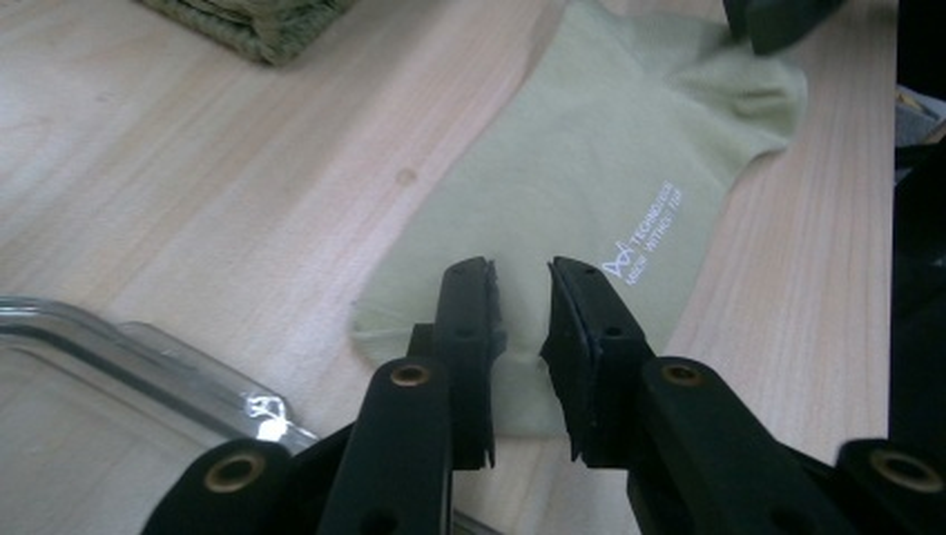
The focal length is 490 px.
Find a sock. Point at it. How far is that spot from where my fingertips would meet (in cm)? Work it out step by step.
Where the fingertips would meet: pixel (515, 299), depth ≈ 11.4 cm
Sock: pixel (581, 177), depth ≈ 14.6 cm
Forward = object depth - fingertip depth = 14.6 - 11.4 = 3.2 cm
Right of the fingertips ≈ 2.3 cm
Down from the fingertips ≈ -3.5 cm
Straight-line distance = √(forward² + right² + down²) = √(3.2² + 2.3² + (-3.5)²) = 5.3 cm
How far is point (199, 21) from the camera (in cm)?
14.1
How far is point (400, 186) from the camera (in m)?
0.14
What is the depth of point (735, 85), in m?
0.17
